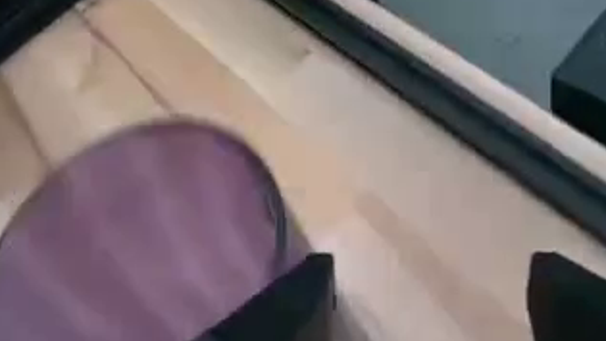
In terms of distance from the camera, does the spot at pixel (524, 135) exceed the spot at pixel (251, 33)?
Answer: nope
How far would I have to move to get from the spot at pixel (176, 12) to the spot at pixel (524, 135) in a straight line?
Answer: around 27.9 cm
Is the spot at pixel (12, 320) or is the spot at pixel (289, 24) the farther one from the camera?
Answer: the spot at pixel (289, 24)
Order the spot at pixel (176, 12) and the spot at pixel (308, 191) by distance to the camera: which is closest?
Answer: the spot at pixel (308, 191)
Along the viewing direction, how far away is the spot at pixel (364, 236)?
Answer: around 32.4 cm
